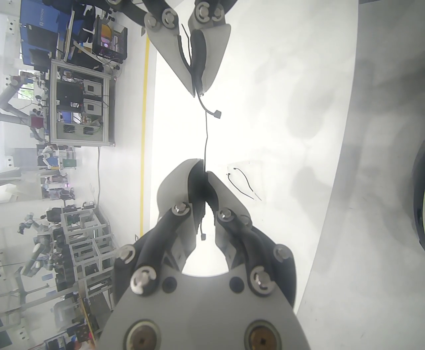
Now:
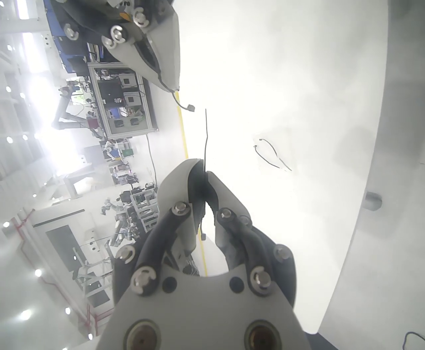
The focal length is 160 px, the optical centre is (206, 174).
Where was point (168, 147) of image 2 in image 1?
[122, 165]
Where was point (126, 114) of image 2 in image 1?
[79, 121]
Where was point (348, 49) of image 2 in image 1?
[318, 107]
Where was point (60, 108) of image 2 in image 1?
[2, 97]
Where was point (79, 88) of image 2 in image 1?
[33, 82]
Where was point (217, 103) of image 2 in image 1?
[195, 129]
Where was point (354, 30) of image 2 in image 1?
[325, 94]
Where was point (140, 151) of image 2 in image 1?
[86, 164]
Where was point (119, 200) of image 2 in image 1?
[45, 218]
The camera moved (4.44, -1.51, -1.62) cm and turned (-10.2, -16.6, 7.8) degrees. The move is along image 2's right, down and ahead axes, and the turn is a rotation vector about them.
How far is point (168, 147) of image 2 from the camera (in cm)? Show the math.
In image 1: (122, 165)
Lens distortion: small
Without the rotation = (122, 165) rotated by (10.2, 16.6, -7.8) degrees = (171, 146)
Disparity in x = 171 - 168 = 3 px, too small to triangulate
Estimated depth: about 301.2 cm
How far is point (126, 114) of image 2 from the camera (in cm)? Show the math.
In image 1: (79, 121)
Lens distortion: too large to triangulate
Estimated depth: about 310.1 cm
